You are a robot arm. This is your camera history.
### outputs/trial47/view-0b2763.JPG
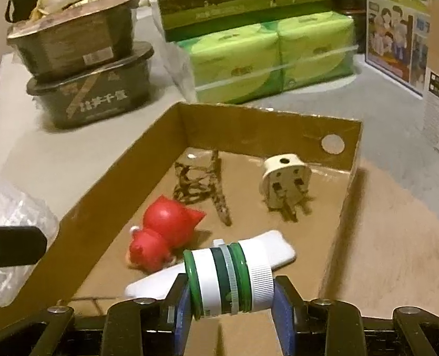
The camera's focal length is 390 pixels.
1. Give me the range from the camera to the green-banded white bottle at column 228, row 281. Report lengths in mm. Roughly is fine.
131 millimetres.
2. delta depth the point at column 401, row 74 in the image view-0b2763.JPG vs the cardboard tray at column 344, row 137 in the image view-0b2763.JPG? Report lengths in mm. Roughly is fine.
157 millimetres.
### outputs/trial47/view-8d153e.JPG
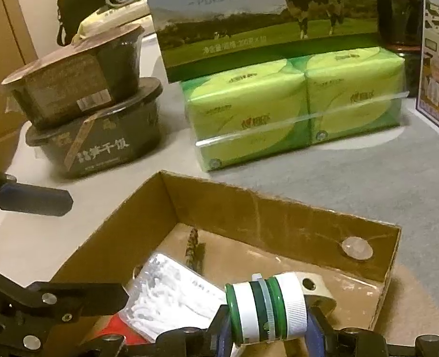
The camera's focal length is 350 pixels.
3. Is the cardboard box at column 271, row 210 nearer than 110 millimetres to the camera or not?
No.
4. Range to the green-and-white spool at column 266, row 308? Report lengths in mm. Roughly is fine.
126 millimetres.
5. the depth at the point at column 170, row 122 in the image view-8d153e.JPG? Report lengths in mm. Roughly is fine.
551 millimetres.
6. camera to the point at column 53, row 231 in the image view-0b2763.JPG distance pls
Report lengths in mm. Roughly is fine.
177 millimetres.
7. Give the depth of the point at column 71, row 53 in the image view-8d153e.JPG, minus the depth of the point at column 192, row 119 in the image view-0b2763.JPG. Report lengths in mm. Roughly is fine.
-62 millimetres.
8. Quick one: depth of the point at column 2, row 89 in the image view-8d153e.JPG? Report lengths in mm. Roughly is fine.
411 millimetres.
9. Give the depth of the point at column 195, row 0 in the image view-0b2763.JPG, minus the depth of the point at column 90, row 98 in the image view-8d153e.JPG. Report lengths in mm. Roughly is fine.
84 millimetres.
